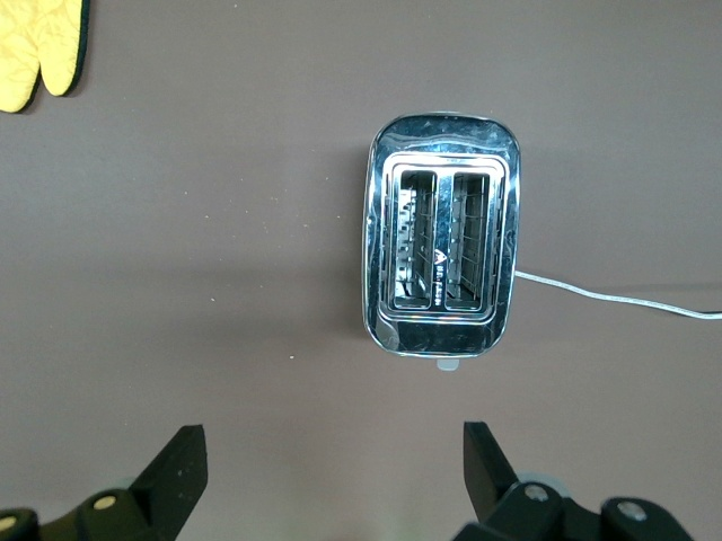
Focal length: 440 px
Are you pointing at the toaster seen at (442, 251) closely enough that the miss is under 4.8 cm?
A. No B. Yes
A
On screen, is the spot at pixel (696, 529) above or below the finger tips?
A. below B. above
A
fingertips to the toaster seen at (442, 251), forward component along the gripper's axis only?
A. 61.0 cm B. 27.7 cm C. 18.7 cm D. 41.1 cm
B
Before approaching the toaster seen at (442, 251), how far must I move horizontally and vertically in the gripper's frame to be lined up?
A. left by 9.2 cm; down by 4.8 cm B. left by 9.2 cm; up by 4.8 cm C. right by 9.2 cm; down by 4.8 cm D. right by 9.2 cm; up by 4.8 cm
D
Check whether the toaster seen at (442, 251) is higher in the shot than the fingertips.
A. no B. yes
B
